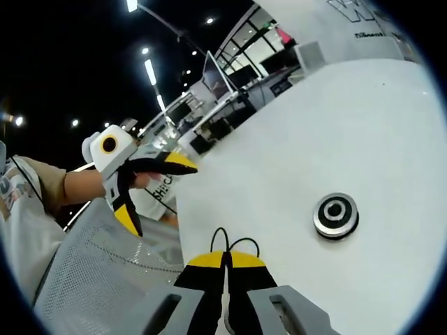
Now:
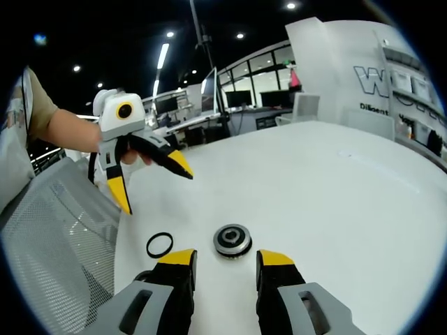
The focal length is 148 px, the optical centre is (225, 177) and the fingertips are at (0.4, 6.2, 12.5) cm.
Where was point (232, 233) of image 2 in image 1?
[335, 207]
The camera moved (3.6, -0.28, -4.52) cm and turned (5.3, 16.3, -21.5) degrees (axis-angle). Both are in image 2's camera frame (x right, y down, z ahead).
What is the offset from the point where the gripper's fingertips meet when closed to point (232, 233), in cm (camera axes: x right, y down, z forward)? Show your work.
In image 1: (335, 207)
Lens distortion: too large to triangulate
Depth ≈ 15.9 cm
Right of the camera ≈ 0.8 cm
Down from the camera ≈ 6.3 cm
Offset = (right, down, depth) - fingertips = (0.8, 6.3, 15.9) - (0.4, 6.2, 12.5) = (0.4, 0.1, 3.4) cm
If I closed now, would that point be between the fingertips? no
